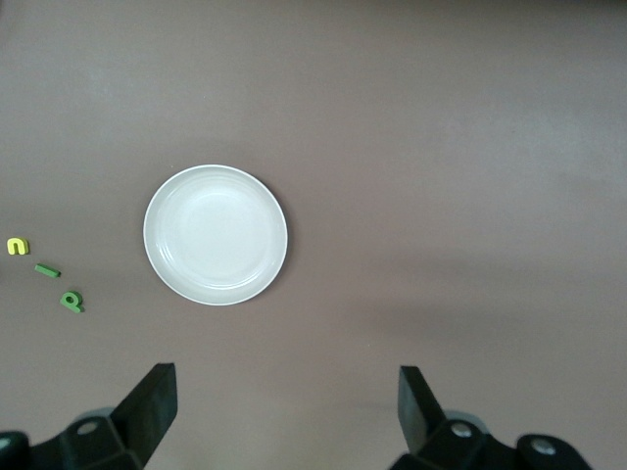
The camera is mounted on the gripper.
Q1. In three-dimensional space, how far apart are the spot at column 13, row 249 and the beige plate located at column 216, row 235, in centimeters? A rough figure will do. Answer in JSON.
A1. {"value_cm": 29}

Q2. Tell me how far it is between the spot at column 405, row 217 and the spot at column 473, row 220. In centimeters, please. A rough figure will do. Answer in JSON.
A2. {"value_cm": 10}

Q3. Need depth of the spot at column 361, row 400 from the camera. In centimeters, please. A rough figure will do. Answer in JSON.
A3. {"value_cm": 60}

Q4. Estimate how far the spot at column 282, row 403 lies from the spot at column 596, row 193 in the physical scene. In centimeters, please. A rough figure will do. Answer in JSON.
A4. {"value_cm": 57}

Q5. is the camera less than 40 cm away from the beige plate located at column 216, row 235
Answer in JSON.
A5. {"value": false}

